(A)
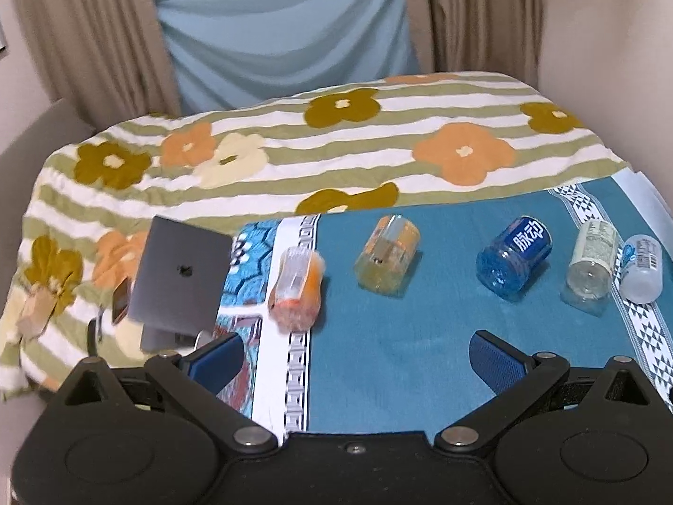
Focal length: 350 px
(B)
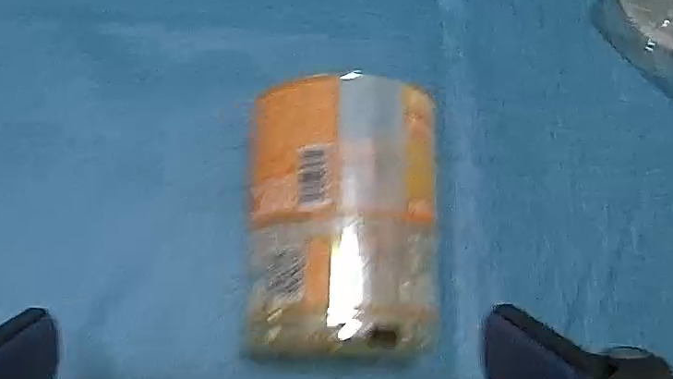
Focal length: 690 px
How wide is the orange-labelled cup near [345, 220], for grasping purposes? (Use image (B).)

Around 5.5 centimeters.

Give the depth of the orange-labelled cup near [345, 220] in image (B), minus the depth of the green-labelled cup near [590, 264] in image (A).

-15.2 centimeters.

